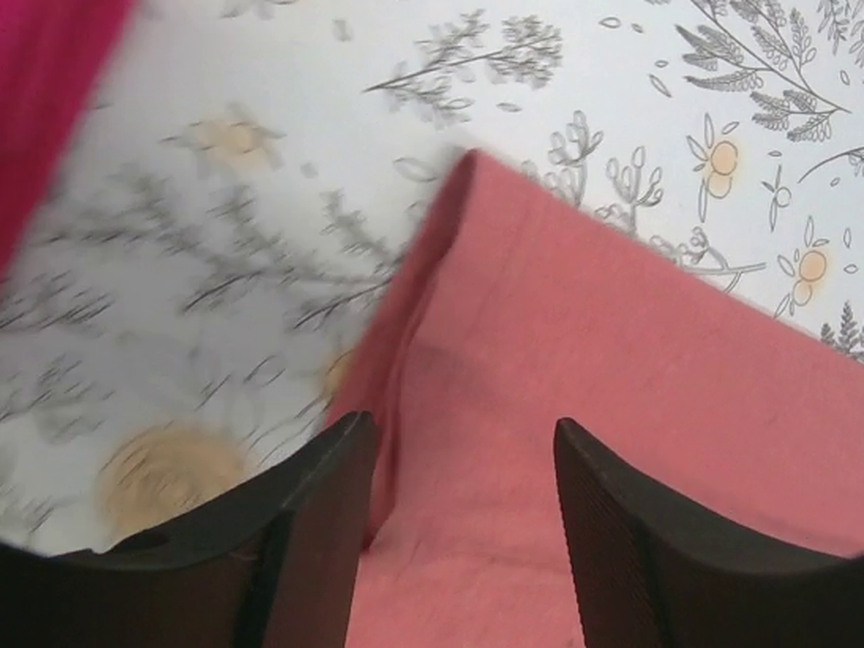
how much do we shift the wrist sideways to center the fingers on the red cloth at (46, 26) Around 8.6 centimeters to the left.
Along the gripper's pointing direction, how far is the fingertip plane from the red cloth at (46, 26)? I'd say 5.2 centimeters.
